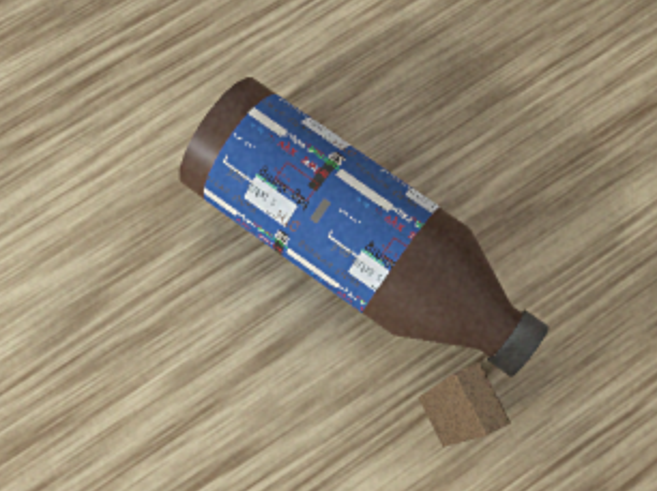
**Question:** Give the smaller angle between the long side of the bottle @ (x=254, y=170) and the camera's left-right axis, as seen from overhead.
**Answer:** 36°

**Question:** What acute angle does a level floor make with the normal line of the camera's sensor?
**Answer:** 73°

